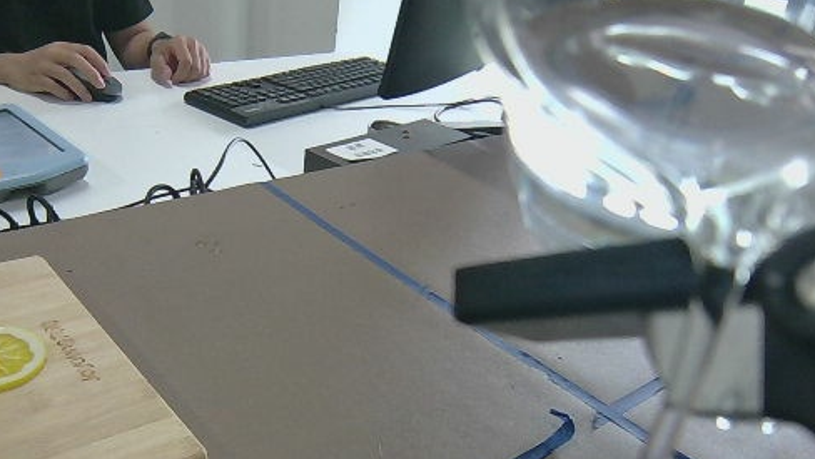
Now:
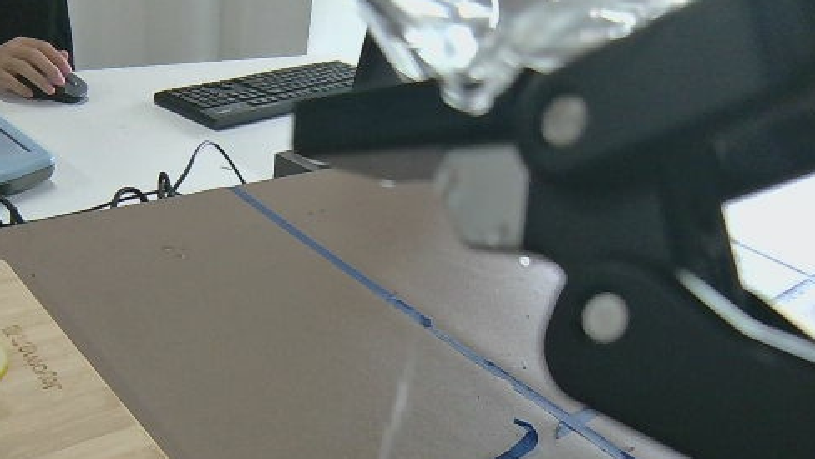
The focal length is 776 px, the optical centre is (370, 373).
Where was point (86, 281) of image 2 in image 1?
[121, 276]
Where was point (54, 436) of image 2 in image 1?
[92, 427]
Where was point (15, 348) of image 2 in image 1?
[54, 341]
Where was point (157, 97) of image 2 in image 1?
[188, 96]
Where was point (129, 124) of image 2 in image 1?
[161, 123]
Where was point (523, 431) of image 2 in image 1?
[559, 421]
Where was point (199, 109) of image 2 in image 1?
[229, 107]
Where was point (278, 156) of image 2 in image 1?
[308, 151]
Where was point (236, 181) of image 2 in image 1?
[266, 176]
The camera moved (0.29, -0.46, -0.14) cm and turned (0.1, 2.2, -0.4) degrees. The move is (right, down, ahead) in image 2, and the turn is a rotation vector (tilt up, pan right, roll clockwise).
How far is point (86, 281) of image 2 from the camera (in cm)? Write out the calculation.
In image 1: (121, 276)
Lens distortion: small
With the camera's turn undone = (121, 276) rotated by (-0.1, -2.2, 0.4) degrees = (88, 274)
Shift in y = 274 - 281 = -7 px, too small to triangulate
Estimated depth: about 55.4 cm
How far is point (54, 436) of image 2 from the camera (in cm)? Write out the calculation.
In image 1: (92, 427)
Lens distortion: small
With the camera's turn undone = (92, 427) rotated by (-0.1, -2.2, 0.4) degrees = (57, 427)
Shift in y = 427 - 436 = -9 px, too small to triangulate
Estimated depth: about 39.5 cm
